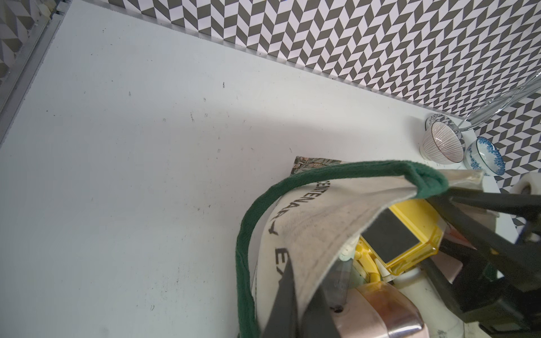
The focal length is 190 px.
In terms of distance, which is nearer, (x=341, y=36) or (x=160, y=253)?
(x=160, y=253)

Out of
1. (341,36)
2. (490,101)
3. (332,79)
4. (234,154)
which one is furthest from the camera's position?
(490,101)

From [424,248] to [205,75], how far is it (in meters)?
0.422

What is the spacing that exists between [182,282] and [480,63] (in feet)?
2.732

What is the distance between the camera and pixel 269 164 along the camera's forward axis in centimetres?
35.5

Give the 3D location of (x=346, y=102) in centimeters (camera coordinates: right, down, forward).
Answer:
(18.3, -17.3, 50.4)

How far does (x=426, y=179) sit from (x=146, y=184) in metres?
0.315

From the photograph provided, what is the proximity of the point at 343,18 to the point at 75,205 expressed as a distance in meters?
0.546

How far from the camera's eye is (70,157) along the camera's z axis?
248 mm

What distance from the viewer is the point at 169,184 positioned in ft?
0.919

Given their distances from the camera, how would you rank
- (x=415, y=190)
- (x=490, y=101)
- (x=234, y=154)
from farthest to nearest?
1. (x=490, y=101)
2. (x=234, y=154)
3. (x=415, y=190)

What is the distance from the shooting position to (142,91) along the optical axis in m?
0.318

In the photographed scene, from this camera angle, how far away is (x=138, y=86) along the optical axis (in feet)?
1.045

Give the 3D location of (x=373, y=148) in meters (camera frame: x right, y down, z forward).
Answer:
(0.243, -0.056, 0.481)

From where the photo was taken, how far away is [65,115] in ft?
0.866

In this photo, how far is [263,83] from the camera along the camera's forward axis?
0.426 metres

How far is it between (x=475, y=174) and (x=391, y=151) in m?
0.382

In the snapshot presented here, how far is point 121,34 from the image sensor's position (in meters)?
0.344

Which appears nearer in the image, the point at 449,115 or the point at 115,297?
the point at 115,297

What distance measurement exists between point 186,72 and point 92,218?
10.79 inches

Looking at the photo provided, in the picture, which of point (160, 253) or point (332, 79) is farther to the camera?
point (332, 79)

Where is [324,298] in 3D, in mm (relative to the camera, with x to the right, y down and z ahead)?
(16, 41, 66)

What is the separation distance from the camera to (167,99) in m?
0.329
